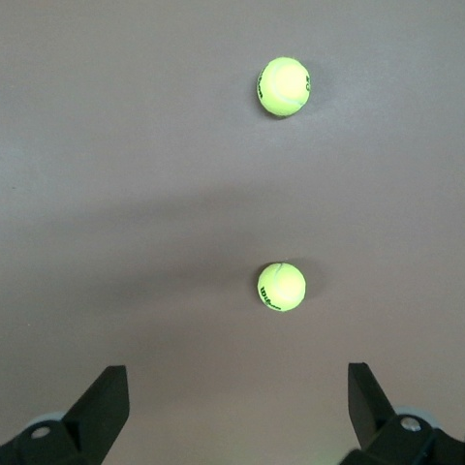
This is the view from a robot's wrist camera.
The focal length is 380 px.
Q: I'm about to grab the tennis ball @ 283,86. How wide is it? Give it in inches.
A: Approximately 2.6 in.
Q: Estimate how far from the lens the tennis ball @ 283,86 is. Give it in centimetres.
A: It's about 44.7 cm away.
